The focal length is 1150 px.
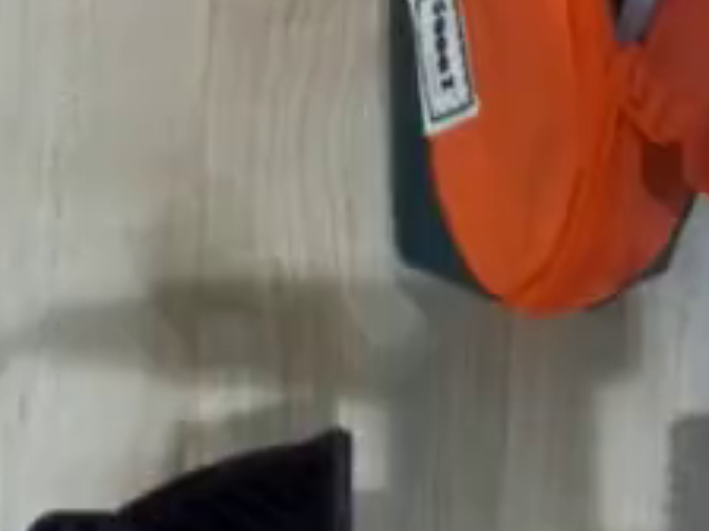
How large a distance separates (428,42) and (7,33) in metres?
0.127

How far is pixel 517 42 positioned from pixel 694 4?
1.52 inches

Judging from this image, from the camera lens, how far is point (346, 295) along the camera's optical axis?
0.332 m

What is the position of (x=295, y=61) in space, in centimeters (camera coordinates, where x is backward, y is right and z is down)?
(-34.1, -1.7, -5.8)

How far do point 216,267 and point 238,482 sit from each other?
6.53 inches

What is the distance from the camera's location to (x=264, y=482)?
0.172 meters

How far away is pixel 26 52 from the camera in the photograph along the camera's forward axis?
1.119 feet

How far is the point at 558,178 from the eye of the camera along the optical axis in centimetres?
26.0

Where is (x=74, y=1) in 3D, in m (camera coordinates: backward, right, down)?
(-0.343, -0.081, -0.075)

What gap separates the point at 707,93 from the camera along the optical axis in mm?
265

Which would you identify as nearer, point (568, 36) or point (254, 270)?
point (568, 36)

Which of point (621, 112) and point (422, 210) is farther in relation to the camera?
point (422, 210)

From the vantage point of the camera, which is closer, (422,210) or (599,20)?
(599,20)

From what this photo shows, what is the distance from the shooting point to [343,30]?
342 mm

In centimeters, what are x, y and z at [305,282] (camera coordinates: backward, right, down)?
(-33.2, -1.4, 0.5)

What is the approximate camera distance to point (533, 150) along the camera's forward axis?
0.267 m

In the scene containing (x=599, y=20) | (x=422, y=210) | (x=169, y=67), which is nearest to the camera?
(x=599, y=20)

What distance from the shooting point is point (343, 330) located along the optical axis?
0.331 meters

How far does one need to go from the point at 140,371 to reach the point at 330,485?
165mm

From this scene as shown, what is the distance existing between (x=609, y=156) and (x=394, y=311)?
99mm

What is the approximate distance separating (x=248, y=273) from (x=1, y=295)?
0.071m

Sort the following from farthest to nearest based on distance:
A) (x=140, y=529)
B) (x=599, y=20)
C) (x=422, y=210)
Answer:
(x=422, y=210)
(x=599, y=20)
(x=140, y=529)

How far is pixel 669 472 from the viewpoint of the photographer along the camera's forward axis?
325 millimetres
